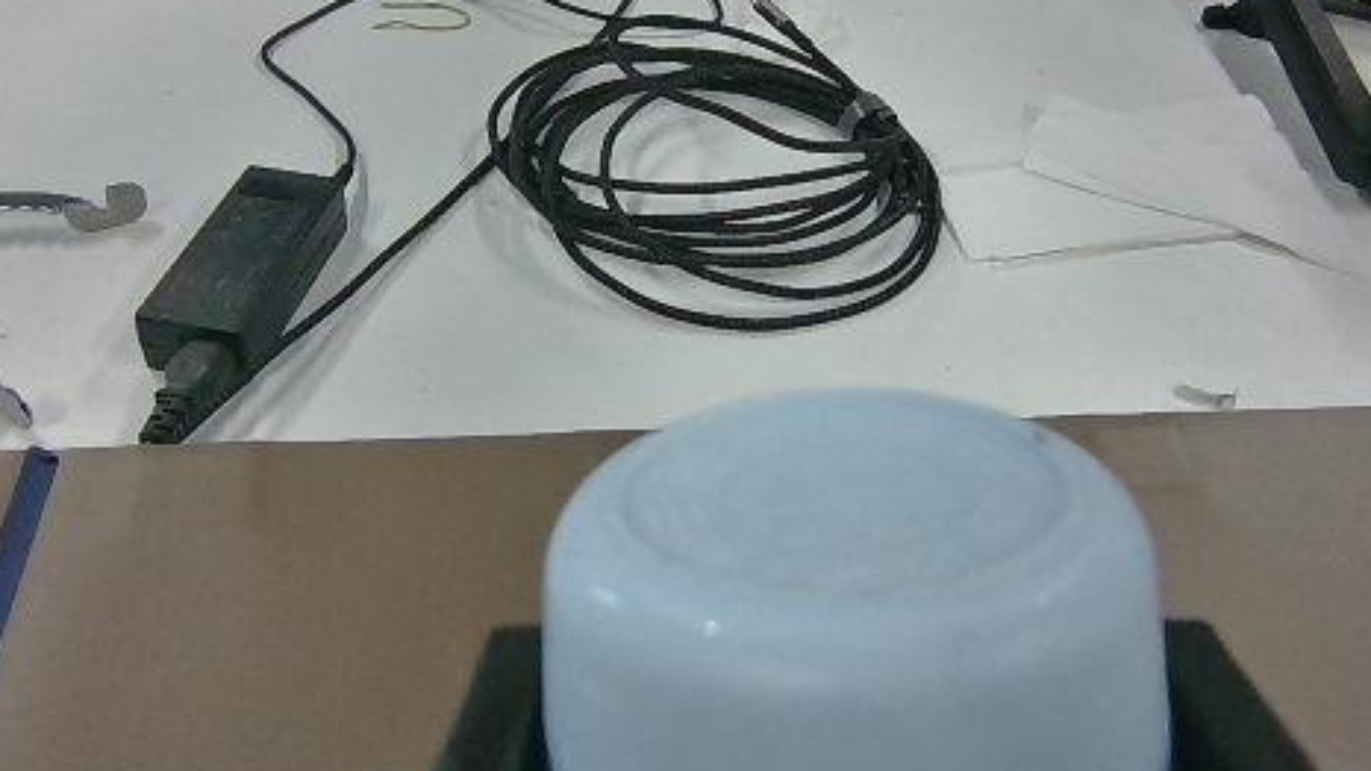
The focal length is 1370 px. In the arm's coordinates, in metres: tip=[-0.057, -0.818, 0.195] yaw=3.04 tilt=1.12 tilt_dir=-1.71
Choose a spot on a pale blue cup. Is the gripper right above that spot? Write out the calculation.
Pale blue cup: at (857, 622)
Going straight down, the gripper lands at: (845, 689)
Offset right in the picture: about -0.005 m
Offset up in the picture: about -0.026 m (measured parallel to the ground, though from here the point appears above the landing spot)
Picture right, in the arm's axes = (cos(yaw), sin(yaw)) = (cos(3.04), sin(3.04)) = (-0.995, 0.101)
Picture up, in the arm's axes = (-sin(yaw), cos(yaw)) = (-0.101, -0.995)
Move = offset right * picture right + offset up * picture up = -0.005 * (-0.995, 0.101) + (-0.026) * (-0.101, -0.995) = (0.008, 0.025) m
New position = tip + move = (-0.057, -0.818) + (0.008, 0.025) = (-0.049, -0.793) m
Distance to move = sqrt(0.008^2 + 0.025^2) = 0.026 m
Lined up (within 0.02 m)? 0.026 >= 0.02, so no
